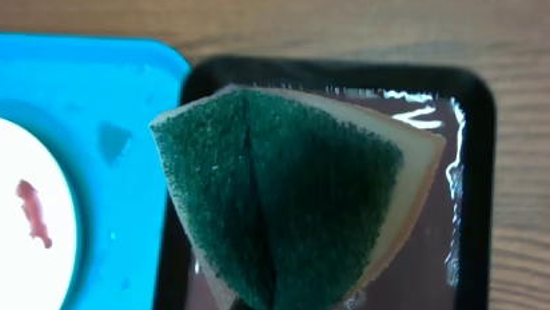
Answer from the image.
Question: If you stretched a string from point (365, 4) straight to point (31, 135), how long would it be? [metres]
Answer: 0.262

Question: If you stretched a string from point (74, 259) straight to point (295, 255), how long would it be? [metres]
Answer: 0.269

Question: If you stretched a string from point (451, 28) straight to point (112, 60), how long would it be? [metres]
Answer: 0.243

